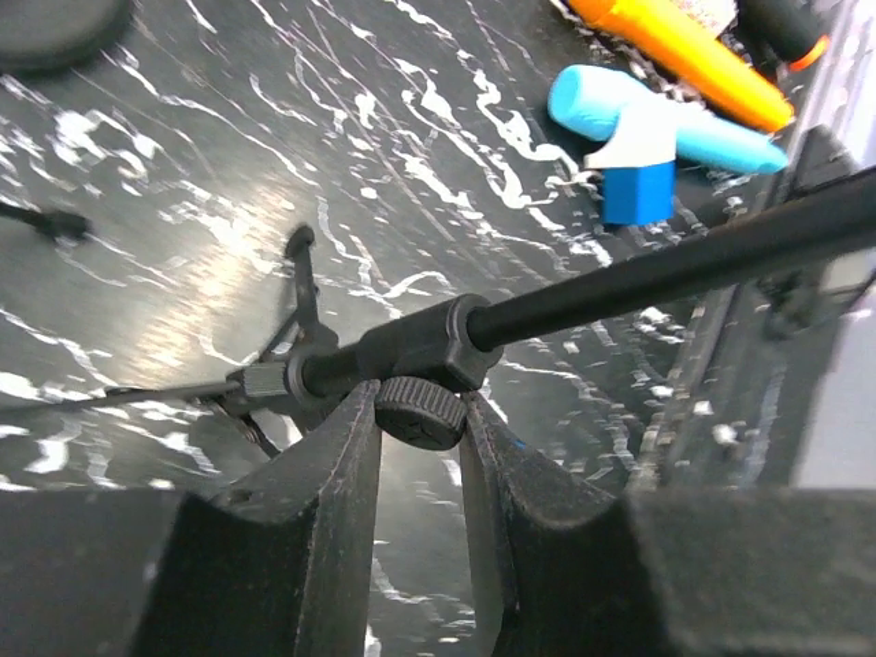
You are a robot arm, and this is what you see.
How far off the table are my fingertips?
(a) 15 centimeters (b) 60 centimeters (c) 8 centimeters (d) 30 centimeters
a
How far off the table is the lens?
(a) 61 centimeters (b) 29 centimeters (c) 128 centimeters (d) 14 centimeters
b
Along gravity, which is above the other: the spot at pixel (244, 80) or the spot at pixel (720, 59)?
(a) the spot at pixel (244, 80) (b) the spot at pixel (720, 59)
b
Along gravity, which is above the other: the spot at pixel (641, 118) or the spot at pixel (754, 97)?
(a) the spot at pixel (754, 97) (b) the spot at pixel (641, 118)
b
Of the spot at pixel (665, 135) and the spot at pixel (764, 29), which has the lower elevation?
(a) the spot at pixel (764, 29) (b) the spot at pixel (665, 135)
a
